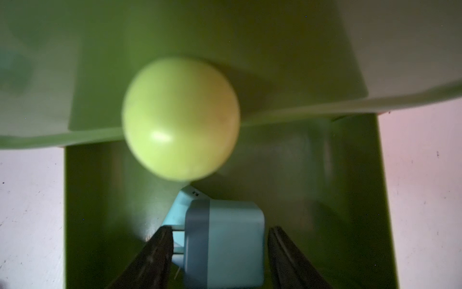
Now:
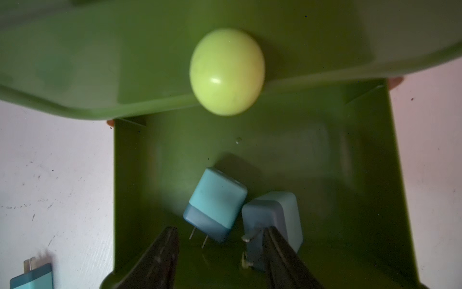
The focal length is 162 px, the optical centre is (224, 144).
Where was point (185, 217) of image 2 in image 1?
hidden
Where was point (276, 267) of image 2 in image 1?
on the gripper
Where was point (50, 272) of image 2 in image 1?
out of view
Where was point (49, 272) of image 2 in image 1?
out of view
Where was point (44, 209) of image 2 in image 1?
out of view
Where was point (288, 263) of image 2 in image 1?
on the gripper
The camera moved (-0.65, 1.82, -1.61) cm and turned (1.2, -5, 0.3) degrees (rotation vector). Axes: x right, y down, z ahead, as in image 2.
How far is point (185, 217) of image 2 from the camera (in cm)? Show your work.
In image 1: hidden, so can't triangulate
Depth by eye ≈ 13.6 cm
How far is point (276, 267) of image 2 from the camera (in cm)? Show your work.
In image 1: it moves with the camera, so can't triangulate
Depth by eye ≈ 6.9 cm
